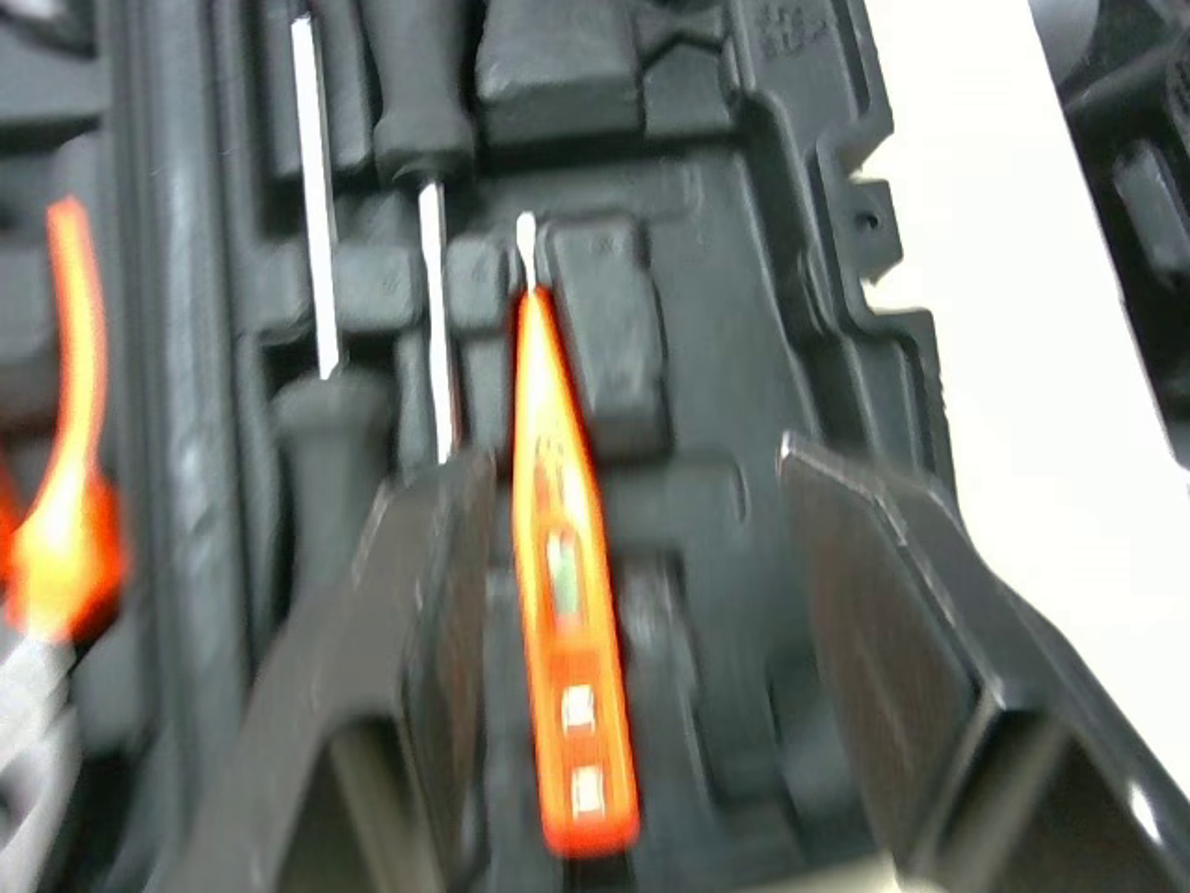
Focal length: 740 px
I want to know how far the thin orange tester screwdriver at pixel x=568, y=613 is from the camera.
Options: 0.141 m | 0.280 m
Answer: 0.141 m
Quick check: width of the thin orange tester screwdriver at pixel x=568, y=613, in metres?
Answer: 0.018 m.
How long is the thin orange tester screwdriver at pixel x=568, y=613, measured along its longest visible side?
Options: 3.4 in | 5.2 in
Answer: 5.2 in
